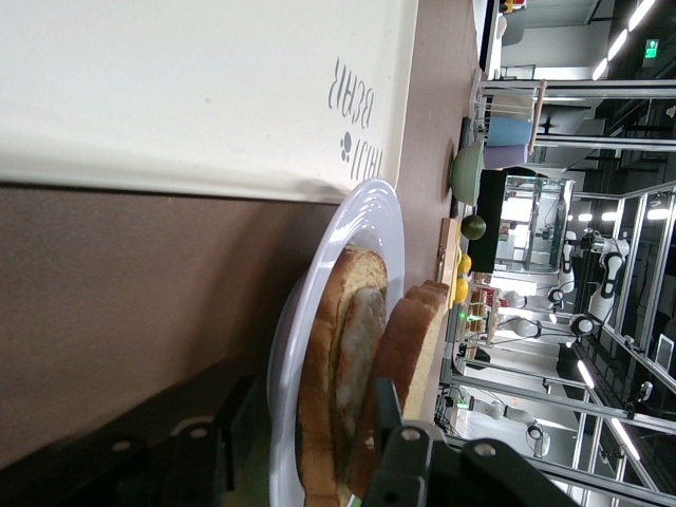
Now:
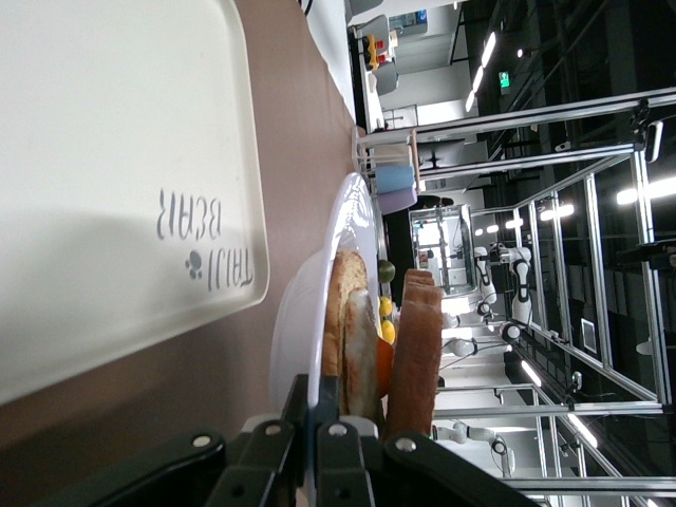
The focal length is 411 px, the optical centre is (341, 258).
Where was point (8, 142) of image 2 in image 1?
out of view
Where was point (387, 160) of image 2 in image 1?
[506, 110]
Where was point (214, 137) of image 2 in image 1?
[381, 24]
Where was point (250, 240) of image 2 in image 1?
[386, 144]
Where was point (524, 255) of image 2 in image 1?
[621, 249]
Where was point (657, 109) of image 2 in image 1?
out of view
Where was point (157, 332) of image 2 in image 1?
[314, 196]
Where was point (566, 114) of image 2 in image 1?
out of view
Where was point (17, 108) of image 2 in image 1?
out of view
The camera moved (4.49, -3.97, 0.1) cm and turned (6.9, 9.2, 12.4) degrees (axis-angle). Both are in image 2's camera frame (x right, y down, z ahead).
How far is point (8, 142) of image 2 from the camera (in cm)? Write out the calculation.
Match in image 1: out of view, so can't triangulate
Estimated depth ≈ 15.2 cm
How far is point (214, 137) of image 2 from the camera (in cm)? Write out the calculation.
Match in image 1: (381, 24)
Lens distortion: small
With the camera's turn undone = (381, 24) rotated by (-6.9, -9.2, -12.4) degrees = (271, 88)
Shift in x = 271 − 214 = 57 px
Pixels from centre = 271 − 341 = -70 px
Depth = (focal length × move right − pixels from centre × move ahead) / shift = (411 × 4.49 − (-70) × 0.1) / 57 = (1845.39 − (-7)) / 57 = 1852.39 / 57 = 32.5 cm
